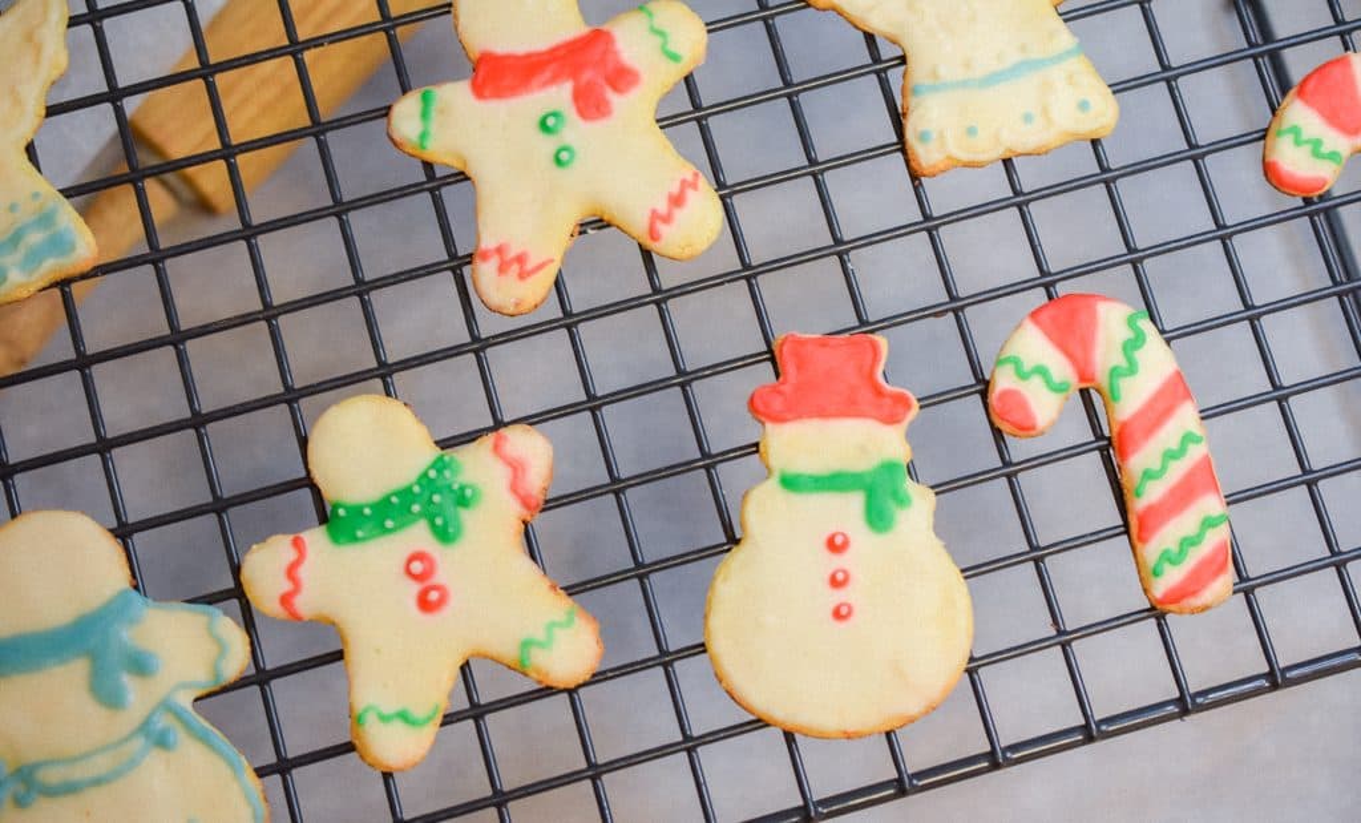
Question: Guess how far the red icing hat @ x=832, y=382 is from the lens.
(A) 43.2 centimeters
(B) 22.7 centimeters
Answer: (A)

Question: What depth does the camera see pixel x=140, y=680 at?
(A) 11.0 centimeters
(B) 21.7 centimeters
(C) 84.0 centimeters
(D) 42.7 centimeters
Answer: (D)

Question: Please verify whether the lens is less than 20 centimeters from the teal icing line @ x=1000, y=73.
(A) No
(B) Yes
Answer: (A)

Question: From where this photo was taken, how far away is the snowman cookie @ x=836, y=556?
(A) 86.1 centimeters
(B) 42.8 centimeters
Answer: (B)

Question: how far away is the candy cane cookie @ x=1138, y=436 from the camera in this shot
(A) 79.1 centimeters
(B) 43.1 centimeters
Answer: (B)

